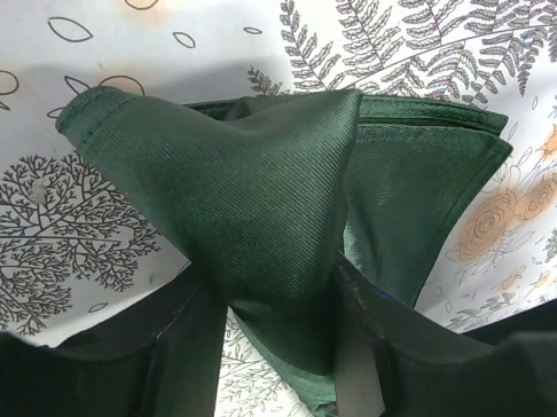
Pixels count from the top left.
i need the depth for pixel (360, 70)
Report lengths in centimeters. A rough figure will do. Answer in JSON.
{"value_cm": 14}

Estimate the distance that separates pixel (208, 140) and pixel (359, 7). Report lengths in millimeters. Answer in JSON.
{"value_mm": 63}

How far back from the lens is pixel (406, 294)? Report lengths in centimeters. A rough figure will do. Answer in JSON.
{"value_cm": 22}

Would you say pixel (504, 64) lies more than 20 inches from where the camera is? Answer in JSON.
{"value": false}

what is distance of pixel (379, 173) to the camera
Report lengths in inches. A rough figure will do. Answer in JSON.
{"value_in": 6}

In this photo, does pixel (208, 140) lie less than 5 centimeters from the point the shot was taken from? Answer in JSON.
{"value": false}

